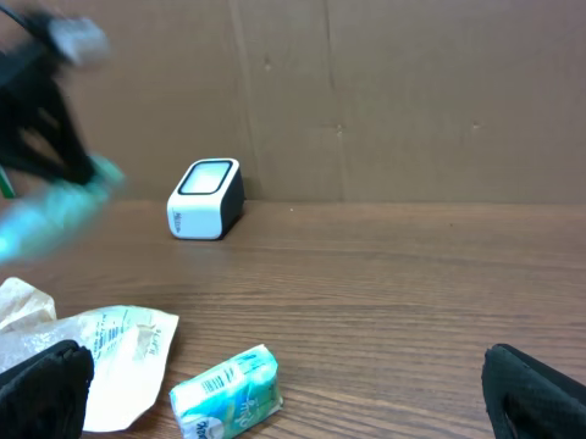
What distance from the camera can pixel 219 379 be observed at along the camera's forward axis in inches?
10.78

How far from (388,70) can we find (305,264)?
0.292 meters

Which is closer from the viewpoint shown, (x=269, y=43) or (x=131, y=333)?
(x=131, y=333)

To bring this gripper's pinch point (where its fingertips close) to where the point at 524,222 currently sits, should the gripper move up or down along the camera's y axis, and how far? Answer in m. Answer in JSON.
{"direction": "up", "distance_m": 0.031}

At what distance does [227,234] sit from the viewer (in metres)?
0.598

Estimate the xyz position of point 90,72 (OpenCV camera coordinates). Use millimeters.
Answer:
(-370, -270, 721)

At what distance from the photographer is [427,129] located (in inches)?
22.08

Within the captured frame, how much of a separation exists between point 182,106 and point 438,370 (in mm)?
576

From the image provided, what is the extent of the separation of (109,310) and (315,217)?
33.6 centimetres

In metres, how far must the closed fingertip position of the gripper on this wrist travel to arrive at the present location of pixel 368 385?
0.248

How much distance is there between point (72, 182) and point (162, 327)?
0.150 metres

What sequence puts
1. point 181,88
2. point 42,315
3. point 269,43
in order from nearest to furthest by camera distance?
point 42,315
point 269,43
point 181,88

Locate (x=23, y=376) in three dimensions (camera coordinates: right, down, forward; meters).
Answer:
(-0.050, 0.029, 0.073)

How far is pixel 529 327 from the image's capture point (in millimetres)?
347

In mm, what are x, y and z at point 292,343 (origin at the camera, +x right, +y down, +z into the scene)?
(-1, 116, 371)

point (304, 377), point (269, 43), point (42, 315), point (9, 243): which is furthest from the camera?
point (269, 43)

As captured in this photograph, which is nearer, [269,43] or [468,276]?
[468,276]

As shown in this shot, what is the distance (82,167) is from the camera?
0.307 m

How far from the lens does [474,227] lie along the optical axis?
1.704ft

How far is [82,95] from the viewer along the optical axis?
75.5 centimetres

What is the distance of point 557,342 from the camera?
0.328 meters

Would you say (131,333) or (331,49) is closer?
(131,333)

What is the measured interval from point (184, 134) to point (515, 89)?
522mm

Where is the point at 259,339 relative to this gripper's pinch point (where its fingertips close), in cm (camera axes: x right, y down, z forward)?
(-3.2, 8.1, 28.5)

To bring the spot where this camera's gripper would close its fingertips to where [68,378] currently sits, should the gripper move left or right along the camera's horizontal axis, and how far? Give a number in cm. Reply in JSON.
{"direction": "left", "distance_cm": 4.9}

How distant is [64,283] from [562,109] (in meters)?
0.686

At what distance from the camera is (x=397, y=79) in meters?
0.547
